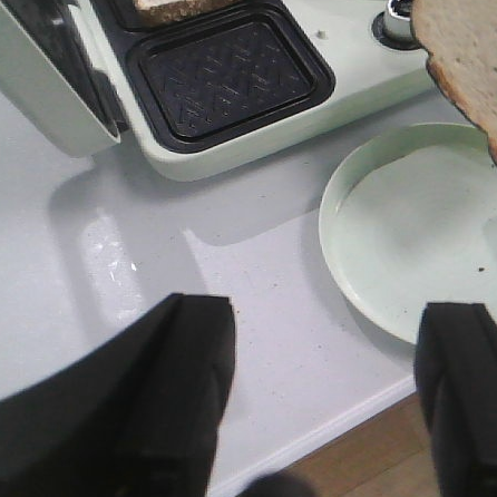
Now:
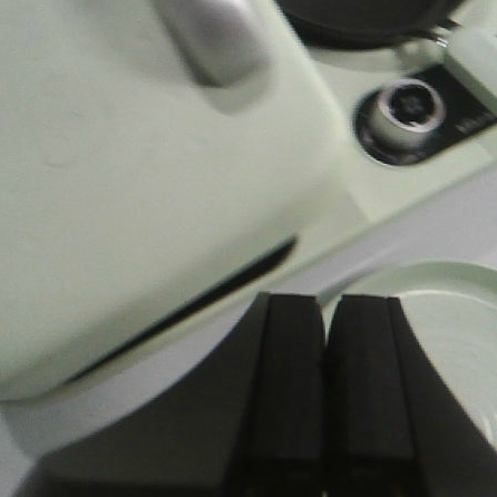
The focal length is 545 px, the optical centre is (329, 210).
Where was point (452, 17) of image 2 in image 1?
out of view
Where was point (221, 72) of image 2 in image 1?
out of view
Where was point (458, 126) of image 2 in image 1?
hidden
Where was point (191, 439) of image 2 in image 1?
on the gripper
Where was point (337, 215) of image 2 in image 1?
[356, 79]
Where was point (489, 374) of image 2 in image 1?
[478, 203]
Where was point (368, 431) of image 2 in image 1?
on the gripper
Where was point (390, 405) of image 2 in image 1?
on the gripper
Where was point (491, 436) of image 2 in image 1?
[477, 239]
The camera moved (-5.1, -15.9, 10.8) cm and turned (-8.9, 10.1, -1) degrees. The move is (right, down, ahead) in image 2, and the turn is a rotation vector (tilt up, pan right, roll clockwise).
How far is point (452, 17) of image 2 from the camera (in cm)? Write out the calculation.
In image 1: out of view, so can't triangulate
Depth by eye: about 33.0 cm
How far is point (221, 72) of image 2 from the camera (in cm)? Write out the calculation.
In image 1: out of view, so can't triangulate
Depth by eye: about 18.8 cm
